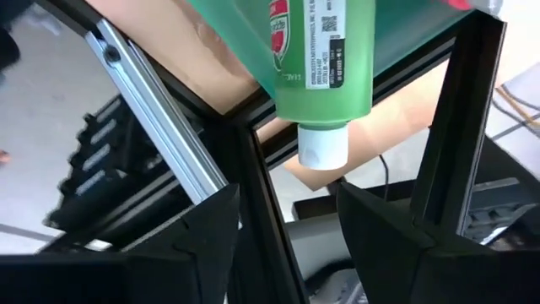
camera-nearest of the point at x=249, y=258 and the point at x=170, y=194	the point at x=249, y=258
the point at x=62, y=91 depth	105.2 cm
the point at x=205, y=267 camera range	6.5 cm
camera-to-point at x=96, y=201 distance	28.2 cm
